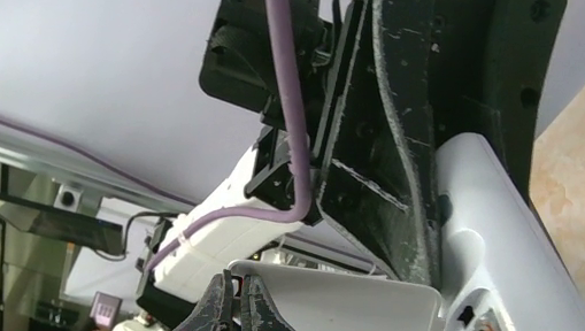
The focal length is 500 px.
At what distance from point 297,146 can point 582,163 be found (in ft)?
1.61

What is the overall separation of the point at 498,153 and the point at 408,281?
0.06 metres

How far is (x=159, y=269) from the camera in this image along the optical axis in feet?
1.48

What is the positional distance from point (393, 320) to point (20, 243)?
4.66 m

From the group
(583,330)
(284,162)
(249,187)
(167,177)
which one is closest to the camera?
(583,330)

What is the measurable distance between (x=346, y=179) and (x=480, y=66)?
0.07m

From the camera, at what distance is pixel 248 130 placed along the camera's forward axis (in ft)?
2.42

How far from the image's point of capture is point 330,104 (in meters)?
0.22

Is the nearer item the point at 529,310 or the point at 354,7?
the point at 529,310

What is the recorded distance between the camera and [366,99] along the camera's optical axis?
20.1cm

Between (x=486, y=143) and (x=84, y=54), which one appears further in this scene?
(x=84, y=54)

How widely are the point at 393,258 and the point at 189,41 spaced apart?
551 millimetres

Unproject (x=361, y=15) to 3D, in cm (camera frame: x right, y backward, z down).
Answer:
(2.7, -20.7, -5.9)

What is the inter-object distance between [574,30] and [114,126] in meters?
0.63

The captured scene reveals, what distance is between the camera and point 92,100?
2.357 ft

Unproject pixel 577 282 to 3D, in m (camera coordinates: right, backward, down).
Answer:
(0.298, -0.533, 0.123)

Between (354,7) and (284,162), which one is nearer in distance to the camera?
(354,7)

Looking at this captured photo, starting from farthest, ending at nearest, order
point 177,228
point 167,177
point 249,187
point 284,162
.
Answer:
point 167,177 → point 177,228 → point 249,187 → point 284,162

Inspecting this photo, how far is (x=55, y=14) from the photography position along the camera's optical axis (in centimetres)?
64.3

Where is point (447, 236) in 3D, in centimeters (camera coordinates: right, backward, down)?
(4.7, -15.3, 2.2)

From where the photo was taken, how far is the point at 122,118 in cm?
73.5

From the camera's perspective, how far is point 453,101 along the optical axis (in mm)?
204

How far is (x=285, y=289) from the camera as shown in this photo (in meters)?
0.14
